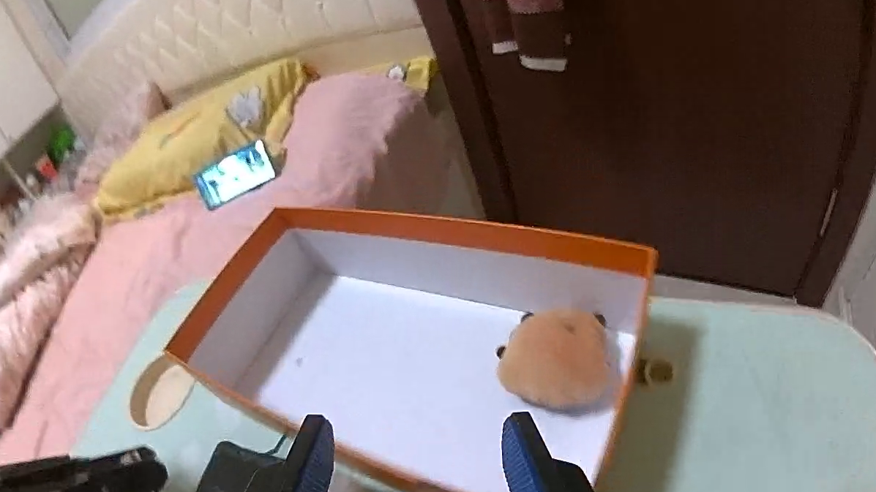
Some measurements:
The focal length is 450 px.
### Planning a pinch grasp on the beige furry plush at (553, 361): how wide is it? Give it in m. Answer in a sentence.
Width-wise, the beige furry plush at (553, 361) comes in at 0.057 m.

### Camera-to-beige furry plush at (553, 361) range? Give it in m. Answer in a sentence.
Measured from the camera, the beige furry plush at (553, 361) is 0.208 m away.

### Where along the depth axis is the box at (374, 322), counting from the camera? Give it in m. Answer in a sentence.
From where the picture was taken, the box at (374, 322) is about 0.294 m away.

